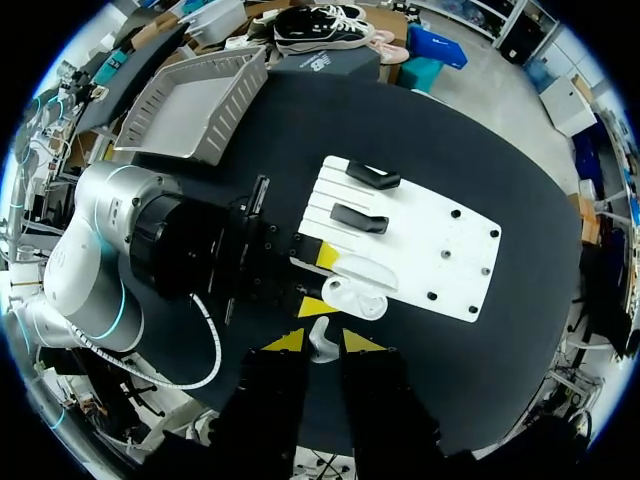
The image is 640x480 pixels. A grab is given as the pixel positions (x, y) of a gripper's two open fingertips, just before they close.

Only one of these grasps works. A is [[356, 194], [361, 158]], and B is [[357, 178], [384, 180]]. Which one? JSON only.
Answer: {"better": "A", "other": "too_narrow"}

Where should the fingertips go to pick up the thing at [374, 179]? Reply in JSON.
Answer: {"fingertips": [[366, 193], [375, 166]]}

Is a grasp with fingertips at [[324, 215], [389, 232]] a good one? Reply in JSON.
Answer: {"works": true}

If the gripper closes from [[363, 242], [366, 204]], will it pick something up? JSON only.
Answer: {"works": false, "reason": "blocked"}

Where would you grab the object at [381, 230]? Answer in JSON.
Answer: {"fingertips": [[324, 212], [390, 231]]}

